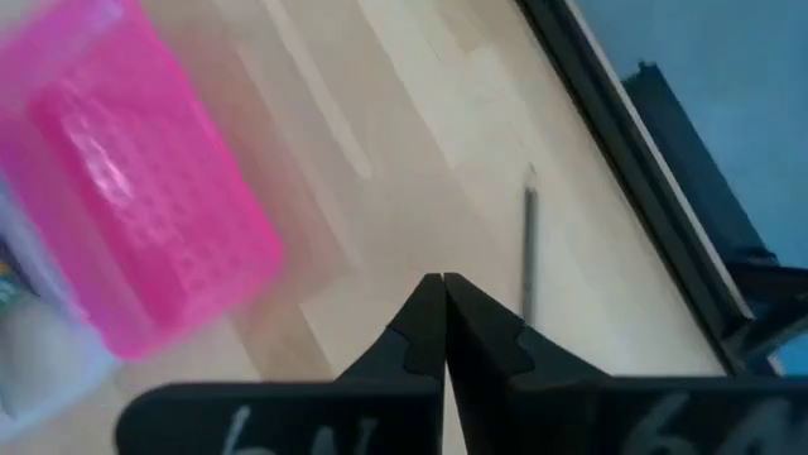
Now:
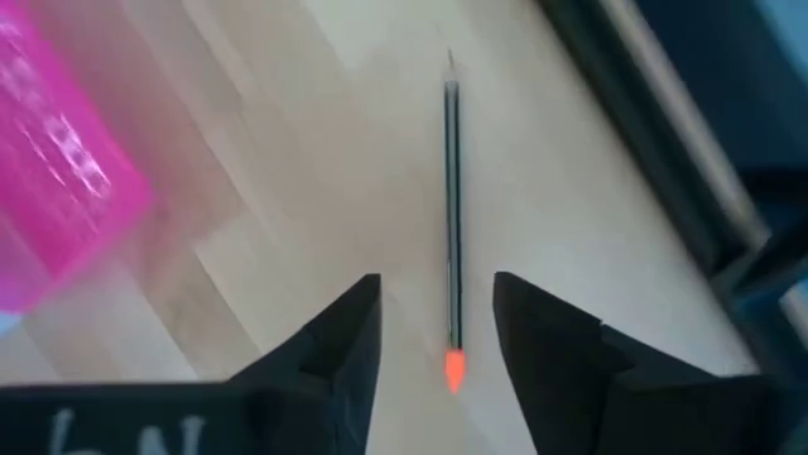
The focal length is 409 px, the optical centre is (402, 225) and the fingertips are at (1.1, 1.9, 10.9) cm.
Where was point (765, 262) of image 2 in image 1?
[757, 332]
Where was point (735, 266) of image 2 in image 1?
[736, 334]
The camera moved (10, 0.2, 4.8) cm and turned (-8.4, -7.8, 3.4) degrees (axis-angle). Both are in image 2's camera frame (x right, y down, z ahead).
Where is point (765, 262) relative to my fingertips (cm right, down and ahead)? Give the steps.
Match in image 1: (757, 332)
Lens distortion: small
Corrected for the turn = (757, 332) rotated by (8.4, 7.8, -3.4) degrees = (862, 255)
Shift in x = 862 - 765 = 97 px
Pixels from centre = 862 - 402 = 460 px
Depth = (focal length × move right - pixels from centre × move ahead) / shift = (409 × 10 - 460 × 4.8) / 97 = (4090 - 2208) / 97 = 1882 / 97 = 19.4 cm
Right of the camera ≈ 17.5 cm
Down from the camera ≈ 1.8 cm
Offset = (right, down, depth) - fingertips = (17.5, 1.8, 19.4) - (1.1, 1.9, 10.9) = (16.4, -0.1, 8.5) cm
Is that point where the fingertips would close? no
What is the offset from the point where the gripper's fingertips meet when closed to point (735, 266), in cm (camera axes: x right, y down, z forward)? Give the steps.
Match in image 1: (736, 334)
Lens distortion: small
Corrected for the turn = (736, 334) rotated by (8.4, 7.8, -3.4) degrees = (835, 258)
Shift in x = 835 - 735 = 100 px
Pixels from centre = 835 - 402 = 433 px
Depth = (focal length × move right - pixels from centre × move ahead) / shift = (409 × 10 - 433 × 4.8) / 100 = (4090 - 2078.4) / 100 = 2011.6 / 100 = 20.1 cm
Right of the camera ≈ 16.7 cm
Down from the camera ≈ 2.0 cm
Offset = (right, down, depth) - fingertips = (16.7, 2.0, 20.1) - (1.1, 1.9, 10.9) = (15.6, 0.1, 9.2) cm
Is that point where the fingertips would close? no
